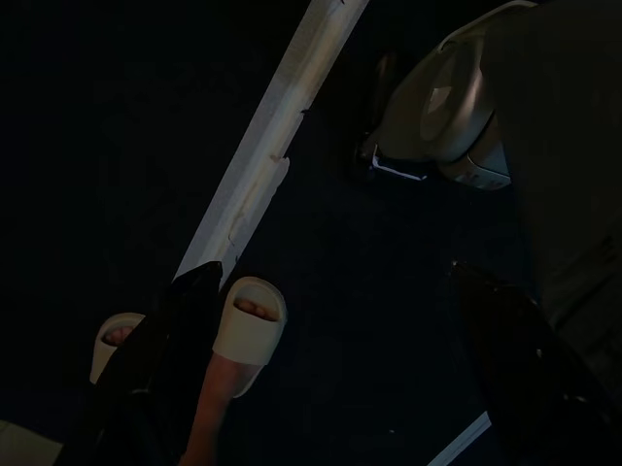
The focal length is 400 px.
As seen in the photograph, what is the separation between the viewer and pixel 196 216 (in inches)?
25.02

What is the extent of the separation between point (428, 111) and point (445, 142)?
0.042 metres

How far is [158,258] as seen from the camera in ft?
2.151

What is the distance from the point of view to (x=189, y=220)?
0.635 meters

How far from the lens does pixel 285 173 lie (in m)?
0.610

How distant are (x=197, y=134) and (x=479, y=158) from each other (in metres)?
0.456

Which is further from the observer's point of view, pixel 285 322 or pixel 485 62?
pixel 285 322

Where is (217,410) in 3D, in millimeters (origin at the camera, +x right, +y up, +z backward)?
(-153, -286, -625)

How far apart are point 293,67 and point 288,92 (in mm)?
35

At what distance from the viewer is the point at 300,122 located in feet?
1.931

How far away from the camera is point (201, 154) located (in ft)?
1.960

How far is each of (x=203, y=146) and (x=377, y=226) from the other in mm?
296

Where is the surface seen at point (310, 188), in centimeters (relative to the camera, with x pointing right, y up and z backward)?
(-0.6, 6.2, -61.7)

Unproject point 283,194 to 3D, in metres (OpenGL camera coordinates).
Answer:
(-0.048, 0.053, -0.619)

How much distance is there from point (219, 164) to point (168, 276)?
211 mm

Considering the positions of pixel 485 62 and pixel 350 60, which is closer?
pixel 485 62

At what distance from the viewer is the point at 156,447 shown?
71 millimetres

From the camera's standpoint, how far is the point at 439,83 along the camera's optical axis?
26.0 centimetres

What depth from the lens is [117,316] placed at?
656mm

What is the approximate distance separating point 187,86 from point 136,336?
55.4 centimetres
